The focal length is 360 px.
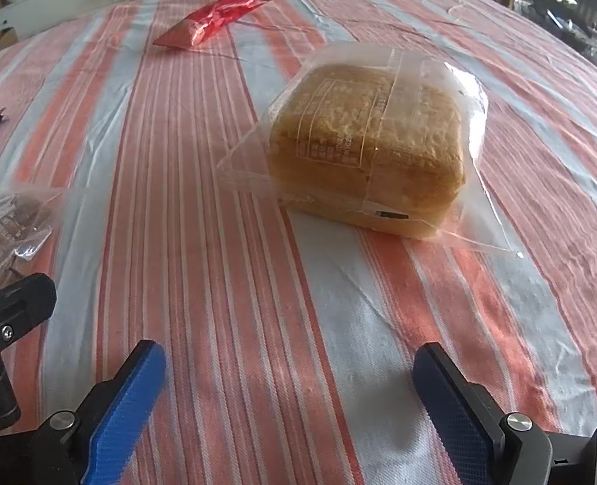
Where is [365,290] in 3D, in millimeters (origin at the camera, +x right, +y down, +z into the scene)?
(25, 18, 133)

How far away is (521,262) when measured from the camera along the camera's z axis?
0.466 feet

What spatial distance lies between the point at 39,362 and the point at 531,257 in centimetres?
21.8

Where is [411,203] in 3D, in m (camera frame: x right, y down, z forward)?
(0.040, -0.014, 0.124)

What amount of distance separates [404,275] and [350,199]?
0.122 ft

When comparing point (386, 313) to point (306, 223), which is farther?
point (306, 223)

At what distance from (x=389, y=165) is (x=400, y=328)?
2.27 inches

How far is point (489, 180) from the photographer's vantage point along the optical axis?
0.174 metres

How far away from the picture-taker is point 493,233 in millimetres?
152

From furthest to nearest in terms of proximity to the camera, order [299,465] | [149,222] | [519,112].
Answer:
1. [519,112]
2. [149,222]
3. [299,465]

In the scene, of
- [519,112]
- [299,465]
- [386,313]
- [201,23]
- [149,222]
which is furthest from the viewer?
[201,23]

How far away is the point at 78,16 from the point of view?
1.878m

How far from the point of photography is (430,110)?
12.6 centimetres

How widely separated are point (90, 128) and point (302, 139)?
0.165m

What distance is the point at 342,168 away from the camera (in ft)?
0.406

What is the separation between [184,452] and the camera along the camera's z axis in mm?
96

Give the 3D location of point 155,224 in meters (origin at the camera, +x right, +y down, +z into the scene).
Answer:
(-0.064, -0.008, 0.152)

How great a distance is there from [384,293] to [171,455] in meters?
0.095

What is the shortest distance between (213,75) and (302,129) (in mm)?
155

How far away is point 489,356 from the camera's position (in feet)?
0.380

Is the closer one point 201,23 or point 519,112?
point 519,112

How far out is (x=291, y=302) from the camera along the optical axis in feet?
0.427

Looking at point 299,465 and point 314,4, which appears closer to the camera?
point 299,465
